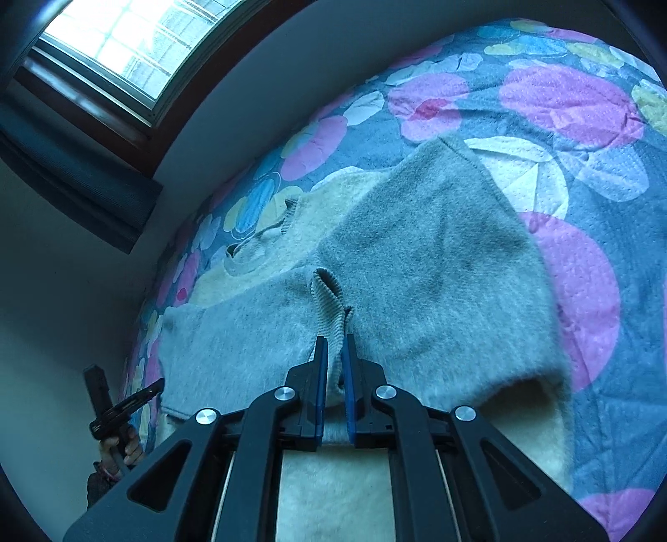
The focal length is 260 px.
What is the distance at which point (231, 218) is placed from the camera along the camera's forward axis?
1.555 feet

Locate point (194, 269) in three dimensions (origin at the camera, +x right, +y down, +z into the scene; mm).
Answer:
(-317, -24, 510)

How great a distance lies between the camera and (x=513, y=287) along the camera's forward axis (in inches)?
4.03

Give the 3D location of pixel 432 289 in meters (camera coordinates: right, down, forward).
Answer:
(0.055, 0.005, 0.140)

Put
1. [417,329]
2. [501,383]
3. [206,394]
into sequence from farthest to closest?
[206,394], [417,329], [501,383]

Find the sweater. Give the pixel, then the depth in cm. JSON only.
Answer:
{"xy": [438, 259], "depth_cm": 14.2}

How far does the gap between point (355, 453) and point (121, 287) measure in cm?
142.4

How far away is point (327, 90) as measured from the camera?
1.544ft

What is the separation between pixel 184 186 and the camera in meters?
0.653

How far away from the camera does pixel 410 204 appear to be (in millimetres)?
168

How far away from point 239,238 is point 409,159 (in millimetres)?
324

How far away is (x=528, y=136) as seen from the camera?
144 mm

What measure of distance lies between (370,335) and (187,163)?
724mm

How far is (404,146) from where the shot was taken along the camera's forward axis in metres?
0.240

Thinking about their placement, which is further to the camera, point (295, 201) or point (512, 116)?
point (295, 201)

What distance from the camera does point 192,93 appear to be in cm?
42.5

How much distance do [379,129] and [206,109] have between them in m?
0.481

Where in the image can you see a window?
(117, 46)

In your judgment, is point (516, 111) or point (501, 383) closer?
point (501, 383)
